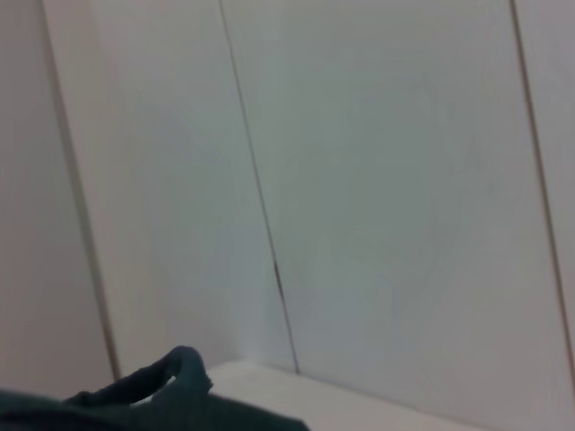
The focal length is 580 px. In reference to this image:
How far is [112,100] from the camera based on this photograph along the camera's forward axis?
3.399ft

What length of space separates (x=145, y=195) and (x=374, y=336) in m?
0.544

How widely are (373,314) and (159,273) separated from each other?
0.528 meters

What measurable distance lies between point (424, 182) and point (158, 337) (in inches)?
28.89

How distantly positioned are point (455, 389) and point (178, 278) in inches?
21.63

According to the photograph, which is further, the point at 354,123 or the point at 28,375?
the point at 28,375

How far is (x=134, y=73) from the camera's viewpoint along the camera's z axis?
94.2 cm

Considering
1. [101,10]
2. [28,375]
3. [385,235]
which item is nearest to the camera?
[385,235]

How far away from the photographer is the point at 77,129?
1.218 meters

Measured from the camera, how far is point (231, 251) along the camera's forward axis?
2.669 feet

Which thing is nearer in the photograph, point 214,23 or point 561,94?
point 561,94

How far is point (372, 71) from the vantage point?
1.729 ft

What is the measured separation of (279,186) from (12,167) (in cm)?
92.6

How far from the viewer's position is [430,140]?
491 mm

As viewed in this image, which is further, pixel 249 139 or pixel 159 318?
pixel 159 318

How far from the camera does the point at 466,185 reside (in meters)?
0.472

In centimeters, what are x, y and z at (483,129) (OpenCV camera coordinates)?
(15.1, -6.6, 44.8)

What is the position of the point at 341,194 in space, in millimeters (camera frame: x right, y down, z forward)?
(56, -21, 599)

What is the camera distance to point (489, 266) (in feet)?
1.551

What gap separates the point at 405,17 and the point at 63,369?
47.44 inches

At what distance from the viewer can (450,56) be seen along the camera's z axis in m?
0.459

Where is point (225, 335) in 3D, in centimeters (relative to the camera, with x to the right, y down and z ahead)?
(-9.3, 18.1, 88.1)

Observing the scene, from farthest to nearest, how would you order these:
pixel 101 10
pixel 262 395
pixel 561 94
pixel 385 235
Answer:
pixel 101 10 → pixel 262 395 → pixel 385 235 → pixel 561 94
